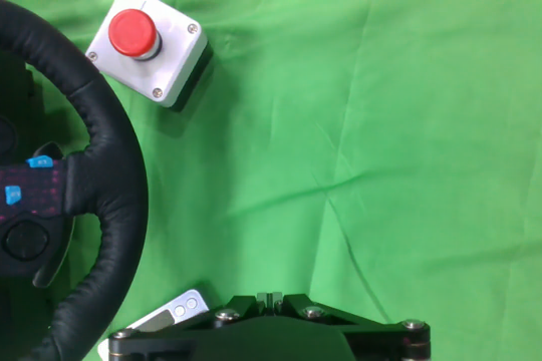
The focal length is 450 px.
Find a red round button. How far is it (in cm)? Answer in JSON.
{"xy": [150, 50], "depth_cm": 33.3}
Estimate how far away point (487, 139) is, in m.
0.42
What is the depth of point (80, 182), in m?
0.32
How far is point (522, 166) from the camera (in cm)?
41.9
